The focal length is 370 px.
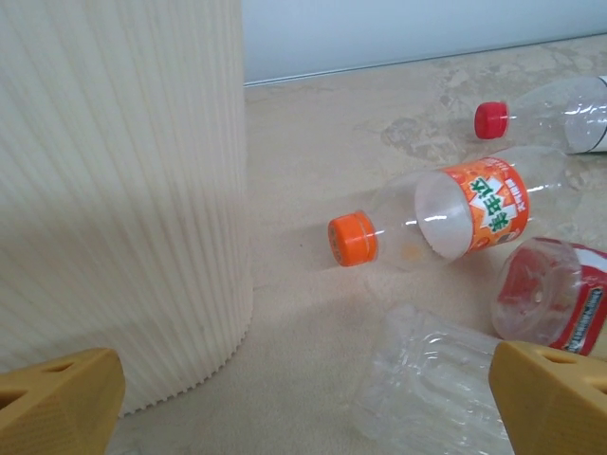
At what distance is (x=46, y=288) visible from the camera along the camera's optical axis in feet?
0.35

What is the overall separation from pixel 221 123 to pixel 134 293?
6.5 cm

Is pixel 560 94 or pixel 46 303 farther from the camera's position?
pixel 560 94

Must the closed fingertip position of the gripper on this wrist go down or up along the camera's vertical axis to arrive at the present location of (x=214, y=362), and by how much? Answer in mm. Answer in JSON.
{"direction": "down", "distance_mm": 36}

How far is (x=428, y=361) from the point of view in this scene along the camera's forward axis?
166 millimetres

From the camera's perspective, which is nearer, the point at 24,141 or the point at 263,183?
the point at 24,141

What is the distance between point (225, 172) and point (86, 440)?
83 mm

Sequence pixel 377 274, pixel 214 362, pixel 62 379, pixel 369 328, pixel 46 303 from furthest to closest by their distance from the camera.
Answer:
pixel 377 274 → pixel 369 328 → pixel 214 362 → pixel 46 303 → pixel 62 379

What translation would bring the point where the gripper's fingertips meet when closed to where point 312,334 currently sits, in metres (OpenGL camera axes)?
(0.007, -0.029, -0.120)

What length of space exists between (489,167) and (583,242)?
105 millimetres

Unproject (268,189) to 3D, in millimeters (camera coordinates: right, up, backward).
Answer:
(-25, 29, -303)

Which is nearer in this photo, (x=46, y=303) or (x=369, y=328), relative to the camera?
(x=46, y=303)

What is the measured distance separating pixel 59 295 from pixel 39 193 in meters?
0.04

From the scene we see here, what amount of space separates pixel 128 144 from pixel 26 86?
24mm

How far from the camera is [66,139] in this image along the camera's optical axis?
0.277 feet

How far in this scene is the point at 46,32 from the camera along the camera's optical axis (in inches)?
2.80

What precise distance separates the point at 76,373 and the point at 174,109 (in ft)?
0.22

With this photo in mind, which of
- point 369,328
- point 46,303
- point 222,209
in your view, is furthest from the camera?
point 369,328

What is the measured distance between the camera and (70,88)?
3.10 inches

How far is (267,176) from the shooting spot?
12.36 inches

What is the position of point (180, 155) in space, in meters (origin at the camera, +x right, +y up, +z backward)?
(-0.034, 0.020, -0.107)

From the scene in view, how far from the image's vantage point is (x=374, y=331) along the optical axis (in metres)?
0.21

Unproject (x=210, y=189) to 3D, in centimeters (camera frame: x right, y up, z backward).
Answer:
(-3.0, 1.2, -12.3)

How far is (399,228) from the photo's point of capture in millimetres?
224

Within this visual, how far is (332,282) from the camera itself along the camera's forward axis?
0.24m

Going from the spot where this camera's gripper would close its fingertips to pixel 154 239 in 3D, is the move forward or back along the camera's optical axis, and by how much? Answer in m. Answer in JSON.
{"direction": "forward", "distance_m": 0.023}

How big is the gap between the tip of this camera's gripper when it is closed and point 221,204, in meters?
0.06
